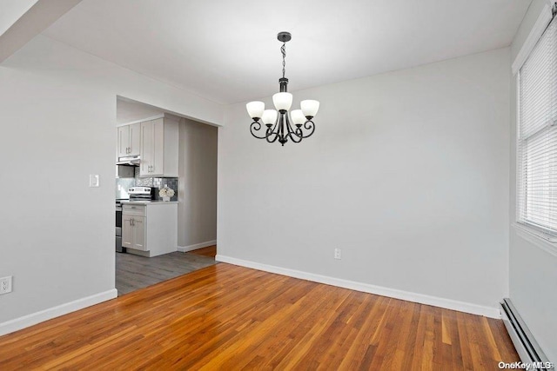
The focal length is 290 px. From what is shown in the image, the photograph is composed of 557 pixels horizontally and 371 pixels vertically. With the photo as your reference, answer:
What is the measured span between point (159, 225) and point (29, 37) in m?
3.47

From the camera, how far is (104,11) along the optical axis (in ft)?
7.07

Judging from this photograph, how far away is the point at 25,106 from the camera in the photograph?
2402 mm

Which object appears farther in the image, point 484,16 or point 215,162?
point 215,162

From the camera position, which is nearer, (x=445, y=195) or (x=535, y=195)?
(x=535, y=195)

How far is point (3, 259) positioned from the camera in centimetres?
228

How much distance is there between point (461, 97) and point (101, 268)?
399cm

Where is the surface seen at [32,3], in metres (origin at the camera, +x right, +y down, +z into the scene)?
(-1.35, -1.00, 1.57)

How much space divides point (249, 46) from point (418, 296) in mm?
3025

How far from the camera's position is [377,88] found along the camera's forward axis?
10.7ft

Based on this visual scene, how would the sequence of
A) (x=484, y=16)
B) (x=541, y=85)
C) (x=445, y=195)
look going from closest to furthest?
1. (x=541, y=85)
2. (x=484, y=16)
3. (x=445, y=195)

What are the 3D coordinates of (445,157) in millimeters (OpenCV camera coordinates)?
(1675, -280, 2885)

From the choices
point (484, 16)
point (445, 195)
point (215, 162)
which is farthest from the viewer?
point (215, 162)

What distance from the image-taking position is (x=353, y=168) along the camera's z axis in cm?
340

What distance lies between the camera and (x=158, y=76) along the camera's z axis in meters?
3.40

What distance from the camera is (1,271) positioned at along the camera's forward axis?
7.43 ft

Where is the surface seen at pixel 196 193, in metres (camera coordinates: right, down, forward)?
(-1.55, 0.15, 5.41)

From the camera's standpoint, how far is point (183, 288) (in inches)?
132

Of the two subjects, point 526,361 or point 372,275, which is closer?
point 526,361

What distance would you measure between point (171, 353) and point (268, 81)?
2.94 meters

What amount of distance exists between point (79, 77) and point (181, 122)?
2.52m

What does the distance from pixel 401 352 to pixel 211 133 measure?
4790 mm

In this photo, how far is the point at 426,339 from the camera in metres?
2.28
